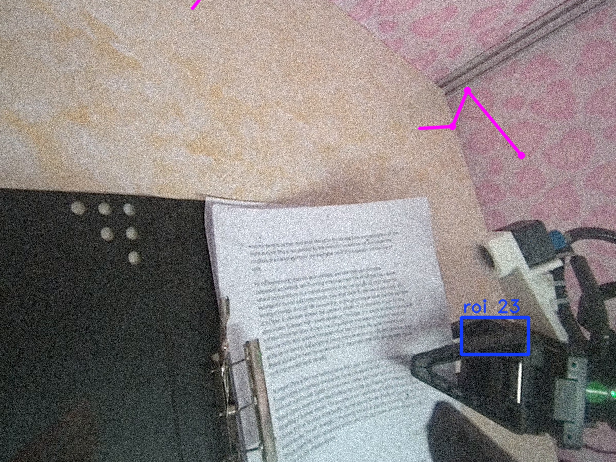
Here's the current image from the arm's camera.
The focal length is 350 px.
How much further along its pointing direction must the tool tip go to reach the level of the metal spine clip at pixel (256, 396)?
0.094 m.
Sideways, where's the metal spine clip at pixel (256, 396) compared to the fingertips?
Left by 0.001 m.
